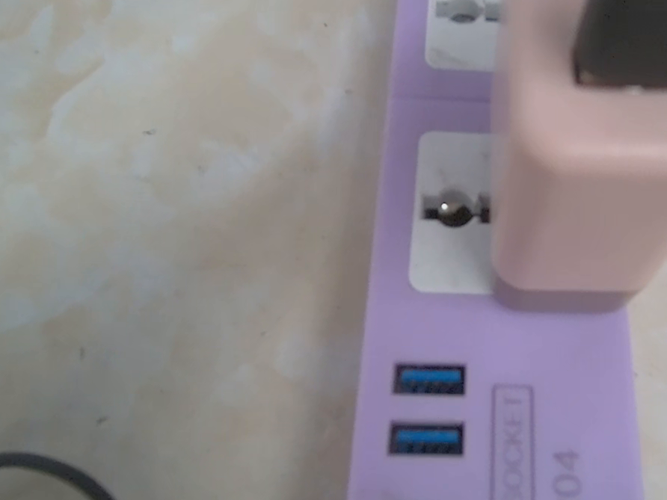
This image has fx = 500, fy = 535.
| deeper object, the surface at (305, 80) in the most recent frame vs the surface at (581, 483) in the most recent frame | the surface at (305, 80) in the most recent frame |
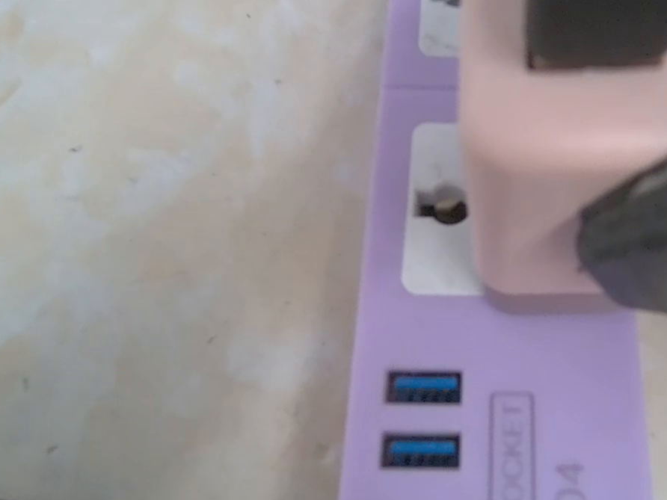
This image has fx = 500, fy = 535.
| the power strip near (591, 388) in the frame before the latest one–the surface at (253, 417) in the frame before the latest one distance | 0.069 m |
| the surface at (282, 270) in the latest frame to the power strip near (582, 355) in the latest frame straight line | 0.069 m |
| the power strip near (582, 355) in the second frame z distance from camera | 0.074 m |
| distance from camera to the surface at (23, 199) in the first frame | 0.140 m |
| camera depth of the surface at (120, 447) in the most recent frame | 0.115 m |
